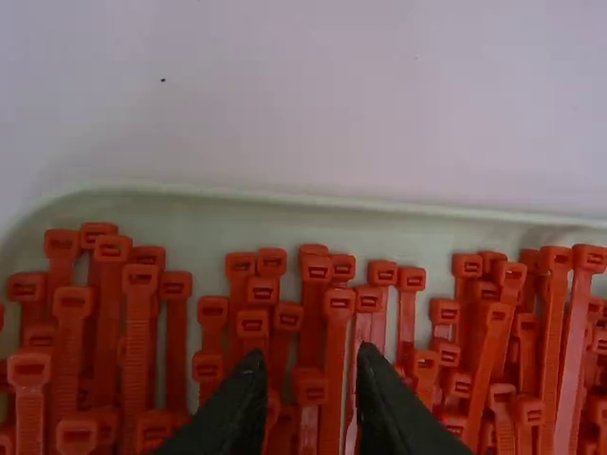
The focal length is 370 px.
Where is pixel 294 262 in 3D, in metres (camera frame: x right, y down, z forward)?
(-0.006, 0.010, 0.123)

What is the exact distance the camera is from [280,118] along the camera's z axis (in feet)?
0.427

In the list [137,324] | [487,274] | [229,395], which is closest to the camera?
[229,395]

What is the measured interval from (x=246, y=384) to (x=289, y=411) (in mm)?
38

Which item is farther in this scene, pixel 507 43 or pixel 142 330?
pixel 507 43

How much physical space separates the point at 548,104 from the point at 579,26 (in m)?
0.040

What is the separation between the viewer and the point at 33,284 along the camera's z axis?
0.104 metres

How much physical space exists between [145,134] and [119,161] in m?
0.012

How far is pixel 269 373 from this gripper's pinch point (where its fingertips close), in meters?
0.026

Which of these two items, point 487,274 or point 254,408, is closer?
point 254,408

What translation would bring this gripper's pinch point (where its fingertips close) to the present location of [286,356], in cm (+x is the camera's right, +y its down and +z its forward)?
(-0.8, 0.5, 2.2)

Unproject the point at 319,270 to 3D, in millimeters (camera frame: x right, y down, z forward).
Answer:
(2, 13, 118)

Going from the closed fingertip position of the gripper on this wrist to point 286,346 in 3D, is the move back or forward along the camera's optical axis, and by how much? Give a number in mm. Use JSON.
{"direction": "forward", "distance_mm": 22}

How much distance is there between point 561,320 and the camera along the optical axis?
0.124m

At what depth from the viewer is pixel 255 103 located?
0.129m

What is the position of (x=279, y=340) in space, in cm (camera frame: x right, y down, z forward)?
(-1.0, 3.4, 11.6)

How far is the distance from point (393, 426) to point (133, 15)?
0.479 feet

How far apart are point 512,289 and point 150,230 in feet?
0.398

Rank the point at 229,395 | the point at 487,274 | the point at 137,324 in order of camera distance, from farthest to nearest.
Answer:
the point at 487,274 → the point at 137,324 → the point at 229,395

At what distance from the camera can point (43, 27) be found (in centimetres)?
12.1

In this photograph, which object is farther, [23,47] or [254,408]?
[23,47]

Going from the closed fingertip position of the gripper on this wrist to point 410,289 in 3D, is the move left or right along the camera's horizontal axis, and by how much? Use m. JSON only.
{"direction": "right", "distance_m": 0.033}

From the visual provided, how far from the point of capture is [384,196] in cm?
13.3

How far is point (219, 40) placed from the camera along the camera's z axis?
0.130m

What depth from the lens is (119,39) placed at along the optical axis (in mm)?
124

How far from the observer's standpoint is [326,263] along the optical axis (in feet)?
0.385
